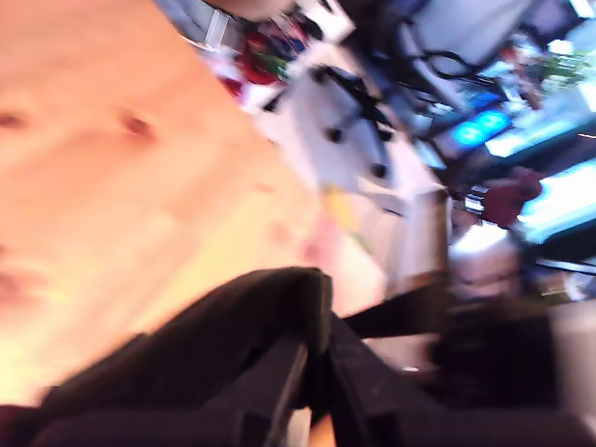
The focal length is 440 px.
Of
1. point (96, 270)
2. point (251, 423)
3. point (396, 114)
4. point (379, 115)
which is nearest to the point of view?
point (251, 423)

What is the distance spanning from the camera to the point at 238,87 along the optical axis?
3.982ft

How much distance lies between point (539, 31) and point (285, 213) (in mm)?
3671

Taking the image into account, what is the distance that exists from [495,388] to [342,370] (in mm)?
137

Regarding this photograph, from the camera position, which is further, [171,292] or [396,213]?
[396,213]

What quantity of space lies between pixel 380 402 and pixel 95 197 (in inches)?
13.33

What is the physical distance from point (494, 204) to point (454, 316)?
4.26 m

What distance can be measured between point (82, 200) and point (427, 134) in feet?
11.26

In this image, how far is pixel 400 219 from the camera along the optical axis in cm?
276.9

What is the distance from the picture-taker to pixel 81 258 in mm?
332

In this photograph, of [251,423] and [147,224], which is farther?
[147,224]

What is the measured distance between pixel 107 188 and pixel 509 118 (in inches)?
133.62

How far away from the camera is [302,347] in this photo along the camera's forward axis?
105 millimetres

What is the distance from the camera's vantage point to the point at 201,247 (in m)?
0.42

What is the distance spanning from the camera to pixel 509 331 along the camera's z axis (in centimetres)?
20.0

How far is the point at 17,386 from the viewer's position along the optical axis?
27.1cm

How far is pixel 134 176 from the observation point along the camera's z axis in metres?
0.40

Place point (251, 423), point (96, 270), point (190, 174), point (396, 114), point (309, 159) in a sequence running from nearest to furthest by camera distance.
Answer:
point (251, 423) → point (96, 270) → point (190, 174) → point (309, 159) → point (396, 114)

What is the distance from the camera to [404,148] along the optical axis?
3335mm

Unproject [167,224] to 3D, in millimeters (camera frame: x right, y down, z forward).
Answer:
(-118, 1, 400)

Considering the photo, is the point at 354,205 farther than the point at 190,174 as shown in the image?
Yes

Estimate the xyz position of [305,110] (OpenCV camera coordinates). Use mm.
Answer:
(44, -635, 2464)

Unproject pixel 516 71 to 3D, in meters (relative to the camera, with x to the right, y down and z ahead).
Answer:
(1.550, -1.079, 3.114)
